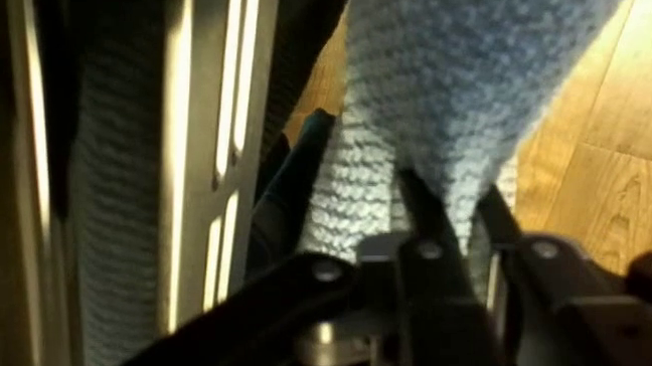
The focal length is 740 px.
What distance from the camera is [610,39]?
39.75 inches

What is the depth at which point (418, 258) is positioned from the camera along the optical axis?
5.02 inches

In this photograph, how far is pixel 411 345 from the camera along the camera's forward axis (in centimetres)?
9.8

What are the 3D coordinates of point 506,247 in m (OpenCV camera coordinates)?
(0.034, 0.012, 0.138)

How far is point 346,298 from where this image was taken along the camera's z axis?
0.395 ft

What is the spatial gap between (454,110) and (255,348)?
7.1 centimetres

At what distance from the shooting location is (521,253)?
13.3 cm

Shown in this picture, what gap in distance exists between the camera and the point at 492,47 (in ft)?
0.47

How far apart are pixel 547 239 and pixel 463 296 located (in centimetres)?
3.1

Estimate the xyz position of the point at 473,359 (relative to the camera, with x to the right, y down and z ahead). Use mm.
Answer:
(19, 22, 95)

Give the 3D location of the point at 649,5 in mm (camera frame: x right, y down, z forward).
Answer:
(426, -235, 971)

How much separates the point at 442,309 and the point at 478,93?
58mm

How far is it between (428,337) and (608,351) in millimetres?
23

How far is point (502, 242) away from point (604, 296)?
0.088 ft

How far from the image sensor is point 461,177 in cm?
15.7

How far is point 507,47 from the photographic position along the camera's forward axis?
0.14m

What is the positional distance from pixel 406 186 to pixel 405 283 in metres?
0.04

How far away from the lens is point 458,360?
0.310 feet
